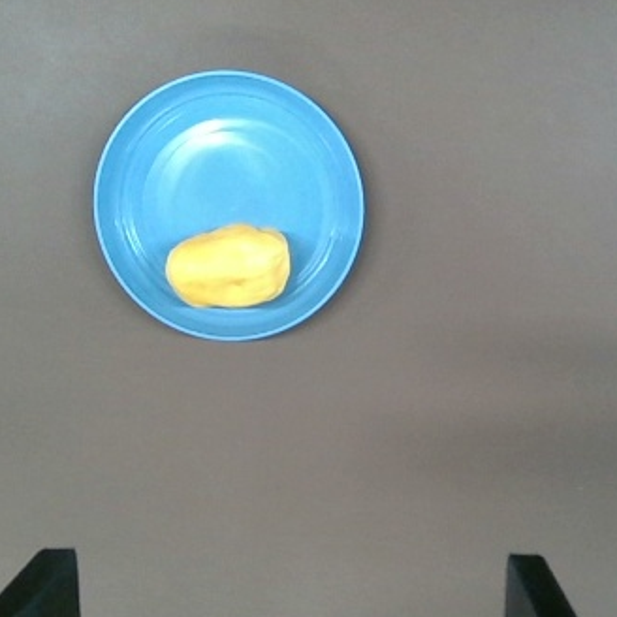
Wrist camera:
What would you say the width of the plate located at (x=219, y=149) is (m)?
0.199 metres
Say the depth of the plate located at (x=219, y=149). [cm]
Somewhere near 54.6 centimetres.
